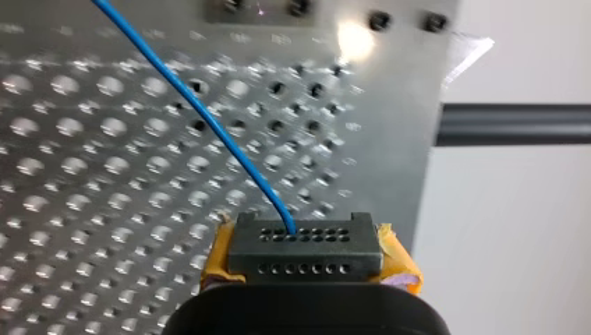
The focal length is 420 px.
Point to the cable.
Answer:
[211, 117]

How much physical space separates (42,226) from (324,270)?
6.95 inches

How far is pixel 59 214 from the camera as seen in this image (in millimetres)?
218

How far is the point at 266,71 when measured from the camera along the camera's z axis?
21.2cm

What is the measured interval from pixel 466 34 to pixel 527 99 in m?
0.071

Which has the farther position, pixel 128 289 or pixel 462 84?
pixel 462 84

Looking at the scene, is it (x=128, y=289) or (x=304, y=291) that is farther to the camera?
(x=128, y=289)

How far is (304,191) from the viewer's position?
0.787 ft

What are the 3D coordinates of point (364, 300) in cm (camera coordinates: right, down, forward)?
(1.2, 2.2, 7.8)

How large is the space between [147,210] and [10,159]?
68 millimetres

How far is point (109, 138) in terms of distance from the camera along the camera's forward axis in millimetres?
209

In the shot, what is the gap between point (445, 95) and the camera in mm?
270

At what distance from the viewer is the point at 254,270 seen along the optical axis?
112 millimetres

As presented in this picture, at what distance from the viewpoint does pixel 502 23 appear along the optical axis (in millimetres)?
258

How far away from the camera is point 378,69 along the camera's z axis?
0.222 meters

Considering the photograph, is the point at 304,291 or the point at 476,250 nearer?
the point at 304,291

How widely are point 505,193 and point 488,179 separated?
0.067 feet

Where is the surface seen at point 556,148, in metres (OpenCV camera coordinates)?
(0.188, -0.022, 0.305)
